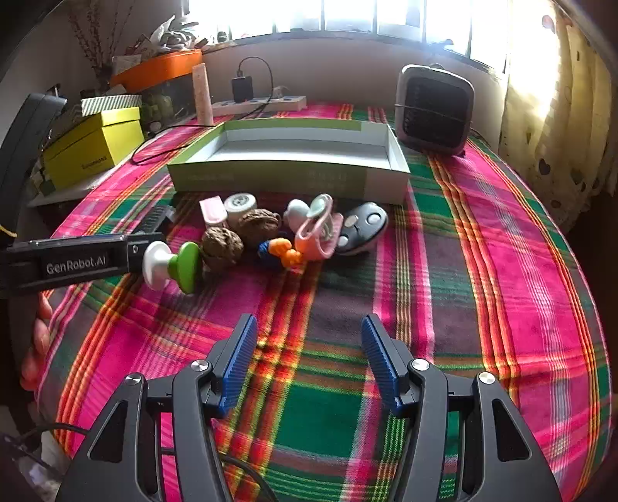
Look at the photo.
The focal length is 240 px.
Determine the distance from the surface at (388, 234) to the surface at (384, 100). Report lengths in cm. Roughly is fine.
Best guess: 56 centimeters.
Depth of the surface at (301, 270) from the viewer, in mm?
156 millimeters.
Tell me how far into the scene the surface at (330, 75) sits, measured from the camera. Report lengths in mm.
Around 504 millimeters.
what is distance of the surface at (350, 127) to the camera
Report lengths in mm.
Its depth is about 283 millimeters.
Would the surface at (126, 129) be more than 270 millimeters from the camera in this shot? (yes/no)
Yes
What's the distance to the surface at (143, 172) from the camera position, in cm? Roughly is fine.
Approximately 29 centimeters.
